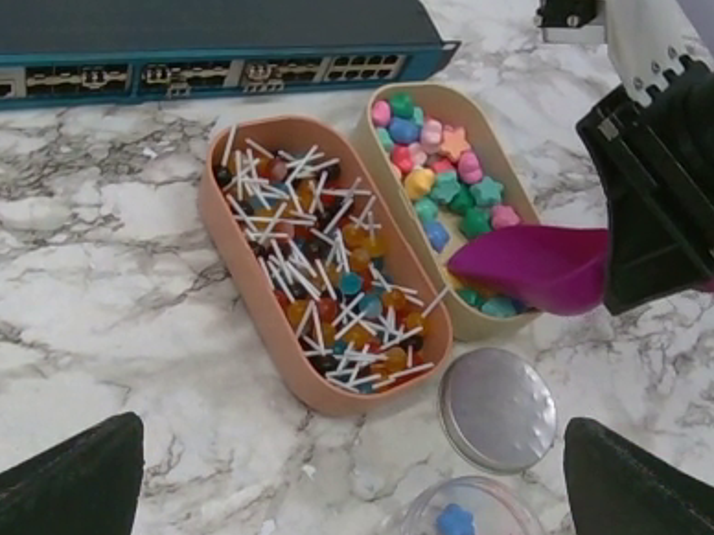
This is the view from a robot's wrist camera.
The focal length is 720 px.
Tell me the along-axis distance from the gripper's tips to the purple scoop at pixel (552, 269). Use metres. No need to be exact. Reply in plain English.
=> Depth-wise, along the approach, the purple scoop at pixel (552, 269) lies in front of the fingers by 0.23 m.
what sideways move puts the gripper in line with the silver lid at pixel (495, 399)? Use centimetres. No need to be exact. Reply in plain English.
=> The lateral offset of the silver lid at pixel (495, 399) from the gripper fingertips is 8 cm right.
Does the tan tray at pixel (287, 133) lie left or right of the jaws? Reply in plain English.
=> The tan tray at pixel (287, 133) is positioned to the gripper's left.
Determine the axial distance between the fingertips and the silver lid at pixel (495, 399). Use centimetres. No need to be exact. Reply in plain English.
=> Looking down the gripper's axis, the fingertips are behind the silver lid at pixel (495, 399) by 19 cm.
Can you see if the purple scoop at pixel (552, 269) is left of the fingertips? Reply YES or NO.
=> NO.
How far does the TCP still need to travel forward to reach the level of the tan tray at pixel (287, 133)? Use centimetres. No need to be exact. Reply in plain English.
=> The tan tray at pixel (287, 133) lies ahead of the gripper tips, along the gripper axis, by 32 cm.
